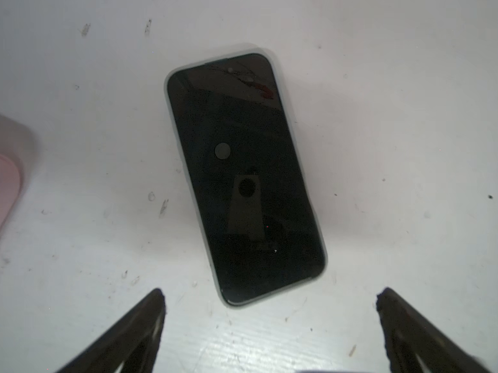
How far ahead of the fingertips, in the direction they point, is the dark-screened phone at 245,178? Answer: ~6 centimeters
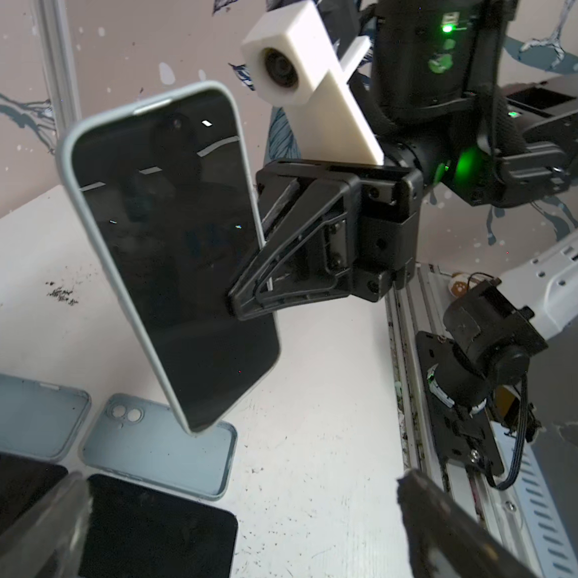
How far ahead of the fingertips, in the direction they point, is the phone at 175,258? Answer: ~7 centimeters
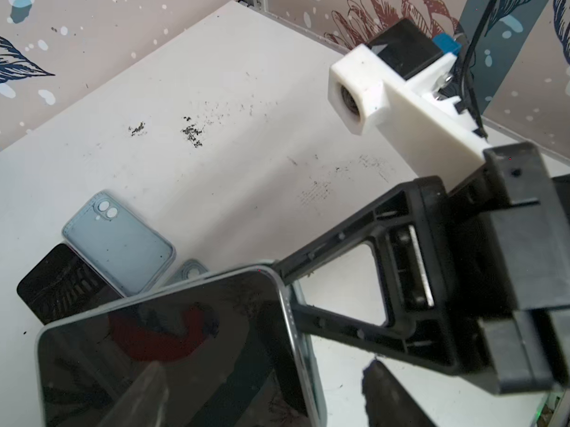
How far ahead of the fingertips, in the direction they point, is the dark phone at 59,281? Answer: ~23 centimeters
